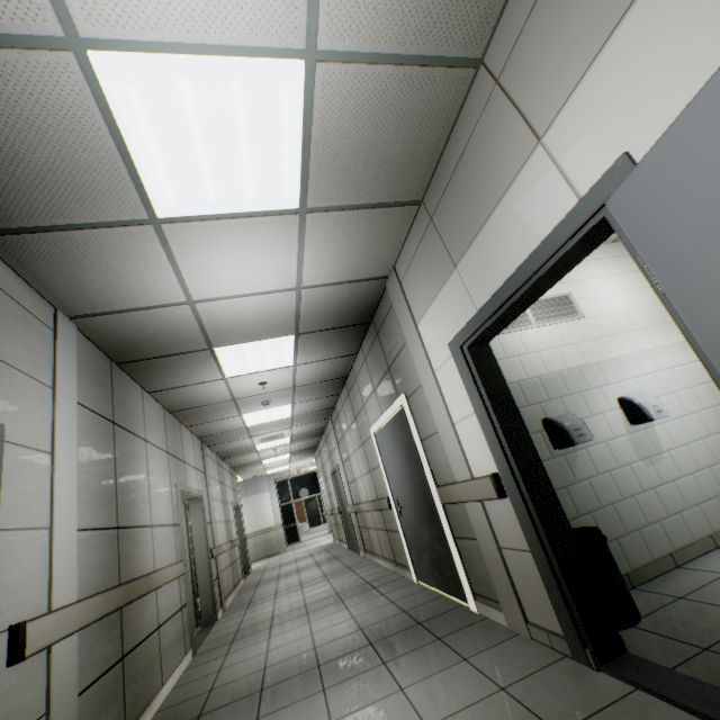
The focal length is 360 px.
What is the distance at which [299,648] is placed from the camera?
377cm

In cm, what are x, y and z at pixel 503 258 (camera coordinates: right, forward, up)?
(87, 219, 62)

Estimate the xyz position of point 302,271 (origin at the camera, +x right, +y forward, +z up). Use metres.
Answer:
(-0.54, 3.37, 0.83)

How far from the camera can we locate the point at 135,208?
2285mm

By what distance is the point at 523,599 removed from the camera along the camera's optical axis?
264 cm

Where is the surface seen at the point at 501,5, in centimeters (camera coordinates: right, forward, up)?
(71, 181, 179)

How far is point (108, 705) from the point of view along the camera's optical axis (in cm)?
262

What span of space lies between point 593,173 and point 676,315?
697 mm

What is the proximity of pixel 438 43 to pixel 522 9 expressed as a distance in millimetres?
406

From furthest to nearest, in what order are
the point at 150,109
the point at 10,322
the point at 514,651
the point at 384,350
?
1. the point at 384,350
2. the point at 514,651
3. the point at 10,322
4. the point at 150,109

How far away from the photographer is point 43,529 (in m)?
2.27

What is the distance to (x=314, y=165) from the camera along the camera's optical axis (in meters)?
2.36

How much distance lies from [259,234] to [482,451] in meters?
2.41

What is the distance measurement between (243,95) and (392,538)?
587 cm

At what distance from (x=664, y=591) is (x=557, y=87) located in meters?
3.46

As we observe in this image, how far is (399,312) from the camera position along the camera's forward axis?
374 cm

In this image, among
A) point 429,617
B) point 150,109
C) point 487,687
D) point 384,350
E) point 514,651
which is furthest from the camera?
point 384,350

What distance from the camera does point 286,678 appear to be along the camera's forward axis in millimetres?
3150

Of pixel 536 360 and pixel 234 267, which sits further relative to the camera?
pixel 536 360

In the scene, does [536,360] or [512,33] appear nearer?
[512,33]

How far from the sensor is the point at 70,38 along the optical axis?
1501 millimetres

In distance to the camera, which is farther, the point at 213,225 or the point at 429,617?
the point at 429,617

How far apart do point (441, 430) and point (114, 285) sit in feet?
9.87
